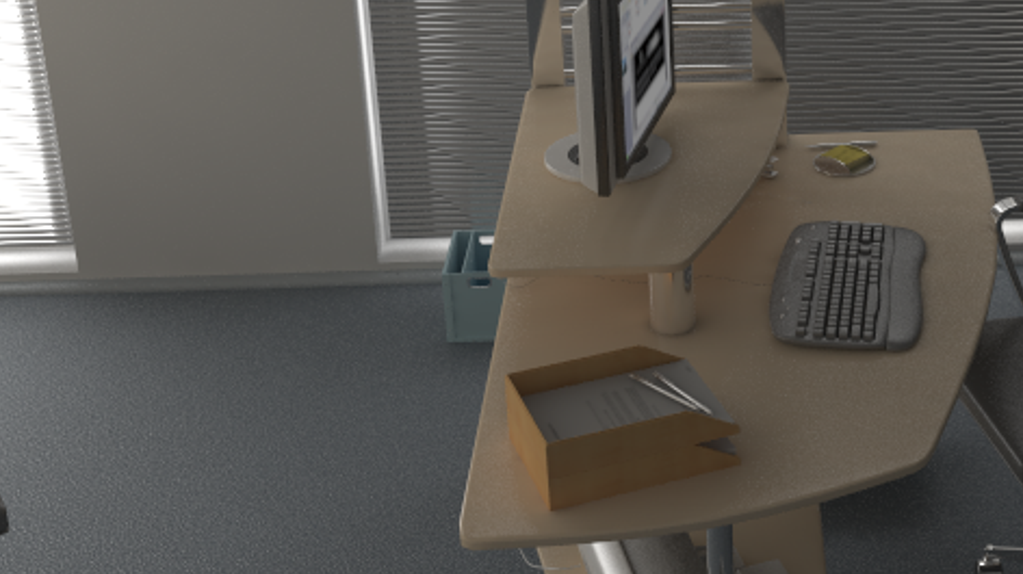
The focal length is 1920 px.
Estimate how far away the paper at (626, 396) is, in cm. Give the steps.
Endpoints: (529, 410), (710, 390)
Real size: about 28.5 cm
Apparent size = sqrt((710 - 529)^2 + (410 - 390)^2) = 182 px
Depth = focal length * real size / apparent size = 1920 * 28.5 / 182 = 300.7 cm
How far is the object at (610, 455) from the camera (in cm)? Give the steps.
Endpoints: (521, 460), (737, 462)
Real size: about 34.0 cm
Apparent size = sqrt((737 - 521)^2 + (462 - 460)^2) = 216 px
Depth = focal length * real size / apparent size = 1920 * 34.0 / 216 = 302.2 cm
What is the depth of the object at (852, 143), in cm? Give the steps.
Endpoints: (811, 147), (877, 147)
Real size: about 14.2 cm
Apparent size = 877 - 811 = 66 px
Depth = focal length * real size / apparent size = 1920 * 14.2 / 66 = 413.1 cm
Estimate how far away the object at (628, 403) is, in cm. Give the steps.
Endpoints: (509, 434), (712, 392)
Real size: about 32.4 cm
Apparent size = sqrt((712 - 509)^2 + (434 - 392)^2) = 207 px
Depth = focal length * real size / apparent size = 1920 * 32.4 / 207 = 300.5 cm
